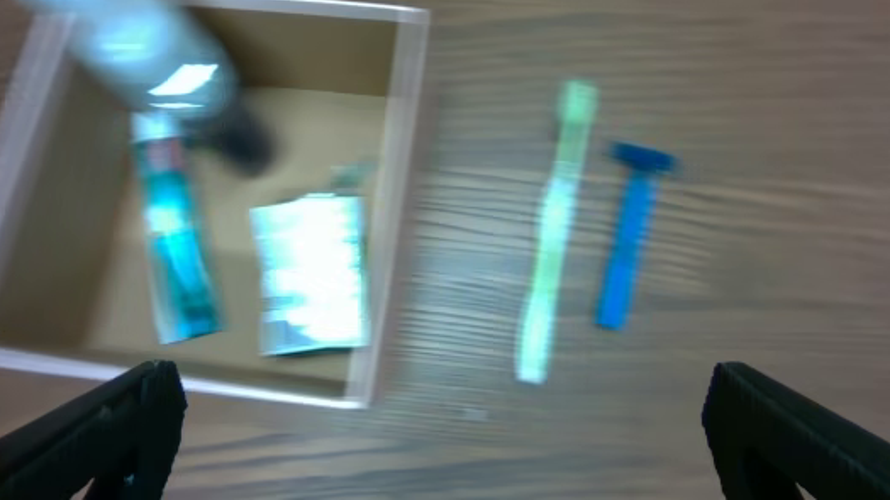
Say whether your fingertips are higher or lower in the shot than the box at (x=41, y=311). lower
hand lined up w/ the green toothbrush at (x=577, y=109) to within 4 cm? no
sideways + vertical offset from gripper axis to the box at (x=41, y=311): 20.6 cm left and 10.3 cm down
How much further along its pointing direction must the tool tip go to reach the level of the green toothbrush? roughly 26.1 cm
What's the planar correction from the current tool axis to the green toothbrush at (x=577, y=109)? 8.7 cm right and 2.4 cm down
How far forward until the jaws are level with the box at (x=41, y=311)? roughly 16.0 cm
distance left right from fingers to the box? 20.6 cm left
